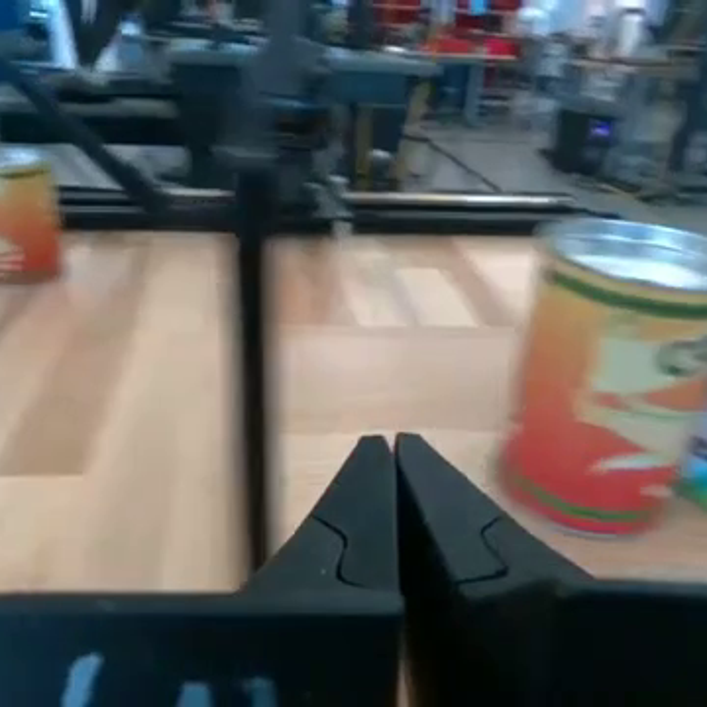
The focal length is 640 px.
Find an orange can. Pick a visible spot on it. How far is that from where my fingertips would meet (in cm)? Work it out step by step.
Where the fingertips would meet: at (378, 468), depth ≈ 10.9 cm
Orange can: at (621, 374), depth ≈ 20.3 cm
Ahead = object depth - fingertip depth = 20.3 - 10.9 = 9.4 cm
Right of the fingertips ≈ 8.7 cm
Down from the fingertips ≈ -1.4 cm
Total distance = sqrt(ahead^2 + right^2 + down^2) = sqrt(9.4^2 + 8.7^2 + (-1.4)^2) = 12.9 cm
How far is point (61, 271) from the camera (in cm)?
56.2
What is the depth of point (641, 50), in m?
4.713
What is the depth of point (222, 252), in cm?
63.6
